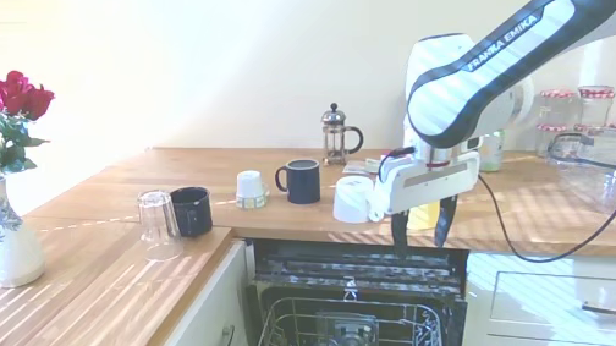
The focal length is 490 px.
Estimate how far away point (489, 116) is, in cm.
60.2
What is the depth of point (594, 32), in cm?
47.9
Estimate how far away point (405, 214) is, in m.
0.78
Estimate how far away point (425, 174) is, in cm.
76.2
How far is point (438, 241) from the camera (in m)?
0.85
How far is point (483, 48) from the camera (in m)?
0.54
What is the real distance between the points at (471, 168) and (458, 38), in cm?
22.2
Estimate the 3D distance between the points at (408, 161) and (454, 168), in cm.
9.5
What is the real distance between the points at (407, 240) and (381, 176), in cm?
13.1
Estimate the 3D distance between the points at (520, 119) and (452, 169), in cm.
15.1
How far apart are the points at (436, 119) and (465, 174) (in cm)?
24.6
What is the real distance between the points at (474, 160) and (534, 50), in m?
0.31
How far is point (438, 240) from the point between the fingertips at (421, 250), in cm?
4.1
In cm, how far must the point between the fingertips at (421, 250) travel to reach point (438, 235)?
4.3
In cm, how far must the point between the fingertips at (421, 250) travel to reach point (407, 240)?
5.7
